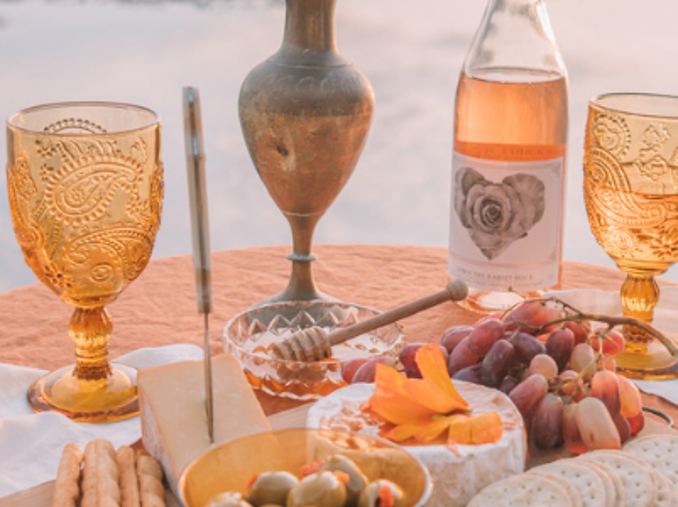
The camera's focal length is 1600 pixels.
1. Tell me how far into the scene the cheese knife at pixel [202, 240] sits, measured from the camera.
From the look of it, the cheese knife at pixel [202, 240] is 82.1 centimetres from the camera.
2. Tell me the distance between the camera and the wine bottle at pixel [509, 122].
The camera's distance to the wine bottle at pixel [509, 122] comes out to 119.3 centimetres.
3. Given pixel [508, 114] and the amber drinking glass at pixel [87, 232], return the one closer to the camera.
In the comparison between pixel [508, 114] and the amber drinking glass at pixel [87, 232], the closer to the camera is the amber drinking glass at pixel [87, 232].
